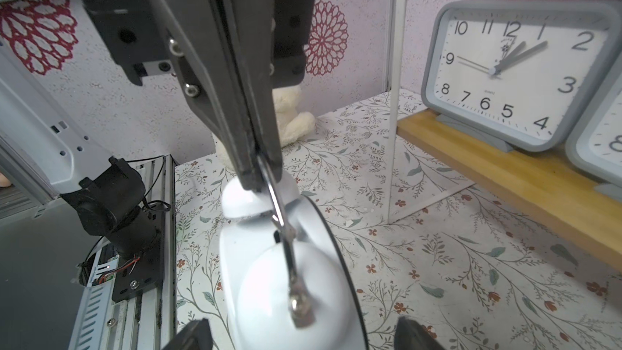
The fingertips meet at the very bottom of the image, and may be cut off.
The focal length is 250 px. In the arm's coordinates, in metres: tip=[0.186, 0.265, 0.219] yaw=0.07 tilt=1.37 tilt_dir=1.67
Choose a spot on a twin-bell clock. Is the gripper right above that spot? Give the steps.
Twin-bell clock: pixel (288, 307)
Where the gripper would land: (304, 335)
Gap right in the image ≈ -0.002 m
Gap up in the image ≈ -0.003 m
Image right, in the arm's axes = (cos(yaw), sin(yaw)) = (cos(0.07), sin(0.07)) = (0.998, 0.070)
Image up, in the arm's axes = (-sin(yaw), cos(yaw)) = (-0.070, 0.998)
Move = gap right · image right + gap up · image up = -0.002 · (0.998, 0.070) + (-0.003) · (-0.070, 0.998) = (-0.002, -0.003) m
New position = tip + move = (0.186, 0.265) + (-0.002, -0.003) = (0.184, 0.262) m
Length of the move = √((-0.002)² + (-0.003)²) = 0.004 m
Lined up (within 0.02 m)? 0.004 < 0.02, so yes
